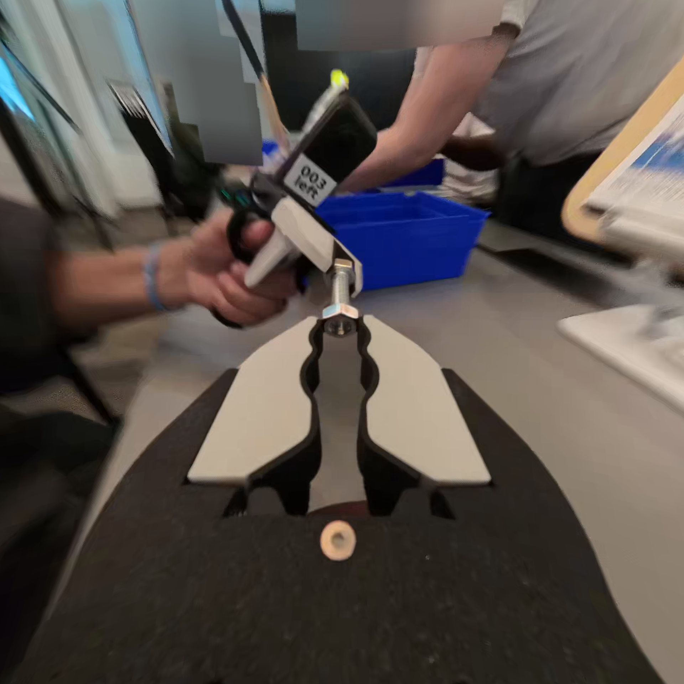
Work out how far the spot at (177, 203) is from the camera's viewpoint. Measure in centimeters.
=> 204.5
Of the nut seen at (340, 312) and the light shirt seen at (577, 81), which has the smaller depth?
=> nut
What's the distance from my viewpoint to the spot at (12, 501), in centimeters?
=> 21.7
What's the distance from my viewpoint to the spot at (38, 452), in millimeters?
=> 265
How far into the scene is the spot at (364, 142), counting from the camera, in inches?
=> 9.1
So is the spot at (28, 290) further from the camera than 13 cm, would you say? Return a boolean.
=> true
